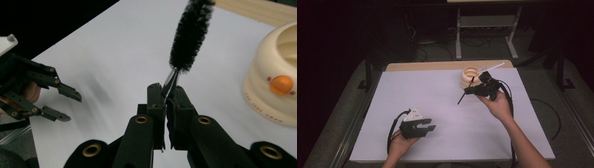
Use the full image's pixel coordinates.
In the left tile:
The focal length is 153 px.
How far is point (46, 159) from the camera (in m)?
0.277
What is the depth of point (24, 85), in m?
0.242
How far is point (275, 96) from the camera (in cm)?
16.9
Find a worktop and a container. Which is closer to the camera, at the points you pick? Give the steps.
Worktop: at (115, 44), depth ~ 39.6 cm
Container: at (276, 80), depth ~ 15.1 cm
Comparison: 15.1 < 39.6
Closer: container
